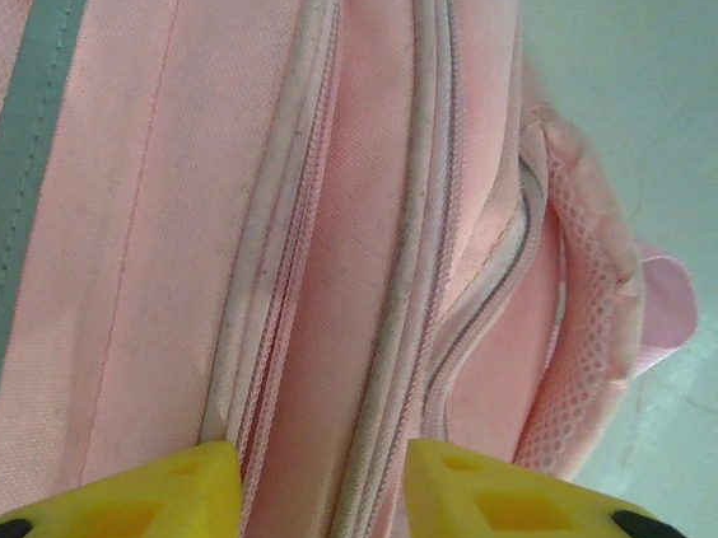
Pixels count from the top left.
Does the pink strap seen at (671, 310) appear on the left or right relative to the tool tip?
right
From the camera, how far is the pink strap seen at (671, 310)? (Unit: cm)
16.7 centimeters
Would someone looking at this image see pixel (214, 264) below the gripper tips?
no
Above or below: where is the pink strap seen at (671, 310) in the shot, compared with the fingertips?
above
